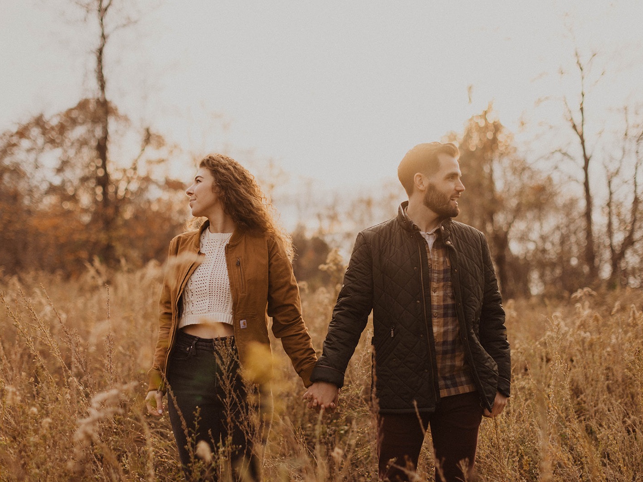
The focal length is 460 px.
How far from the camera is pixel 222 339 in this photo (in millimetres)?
2380

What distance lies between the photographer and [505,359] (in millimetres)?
2561

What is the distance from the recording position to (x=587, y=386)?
3.81 m

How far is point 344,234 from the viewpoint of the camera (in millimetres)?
29913

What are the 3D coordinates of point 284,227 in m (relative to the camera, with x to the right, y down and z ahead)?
(-0.24, -0.09, 3.04)

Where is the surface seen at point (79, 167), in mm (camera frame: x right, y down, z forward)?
(-10364, -3129, 19692)

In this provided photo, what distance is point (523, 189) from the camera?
17.4m

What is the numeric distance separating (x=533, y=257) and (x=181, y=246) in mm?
32394

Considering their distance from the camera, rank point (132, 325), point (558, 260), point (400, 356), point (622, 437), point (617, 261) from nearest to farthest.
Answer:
point (400, 356) < point (622, 437) < point (132, 325) < point (617, 261) < point (558, 260)

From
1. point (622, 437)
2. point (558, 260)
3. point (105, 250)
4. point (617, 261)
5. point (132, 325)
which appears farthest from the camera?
point (558, 260)

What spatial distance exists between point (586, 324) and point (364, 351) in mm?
3069

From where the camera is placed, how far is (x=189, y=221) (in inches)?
121

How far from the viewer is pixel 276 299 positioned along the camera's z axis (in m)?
2.60

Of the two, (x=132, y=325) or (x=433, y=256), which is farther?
(x=132, y=325)

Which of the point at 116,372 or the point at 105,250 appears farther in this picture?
the point at 105,250

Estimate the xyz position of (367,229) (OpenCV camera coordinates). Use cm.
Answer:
(26, -6, 265)

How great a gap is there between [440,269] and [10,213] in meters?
21.2

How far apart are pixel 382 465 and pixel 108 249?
1688 centimetres

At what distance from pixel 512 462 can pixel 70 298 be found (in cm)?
778

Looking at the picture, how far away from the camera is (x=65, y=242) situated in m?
19.1

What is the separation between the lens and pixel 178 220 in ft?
73.8

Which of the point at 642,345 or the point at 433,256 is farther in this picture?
the point at 642,345

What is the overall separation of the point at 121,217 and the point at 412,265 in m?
17.0
